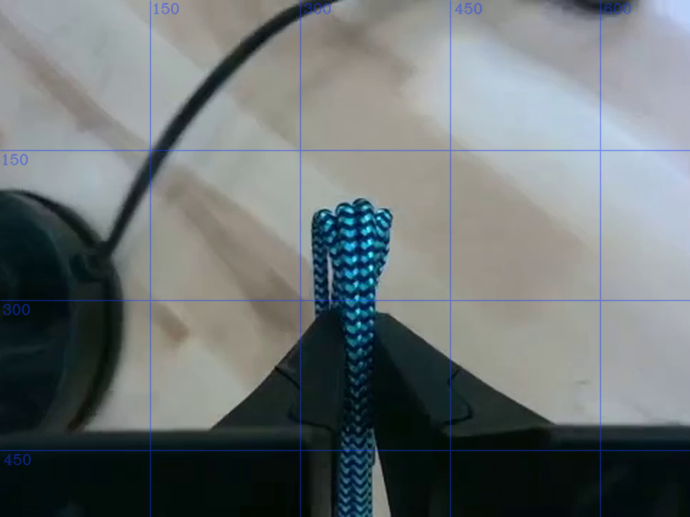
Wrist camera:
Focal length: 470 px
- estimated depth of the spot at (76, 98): 22.1 centimetres
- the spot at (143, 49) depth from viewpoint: 21.9 centimetres
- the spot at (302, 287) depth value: 19.4 centimetres
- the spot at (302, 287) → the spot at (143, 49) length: 14.1 centimetres
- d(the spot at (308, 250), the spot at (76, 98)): 14.1 centimetres
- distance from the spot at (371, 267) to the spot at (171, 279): 13.4 centimetres
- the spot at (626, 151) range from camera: 18.3 centimetres
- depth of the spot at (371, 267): 9.7 centimetres
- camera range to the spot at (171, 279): 20.3 centimetres
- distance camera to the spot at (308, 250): 19.6 centimetres
